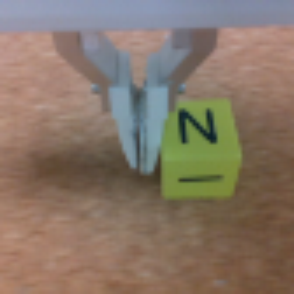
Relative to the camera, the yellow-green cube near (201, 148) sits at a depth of 17.2 centimeters.
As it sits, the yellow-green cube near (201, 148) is 3.6 centimeters tall.
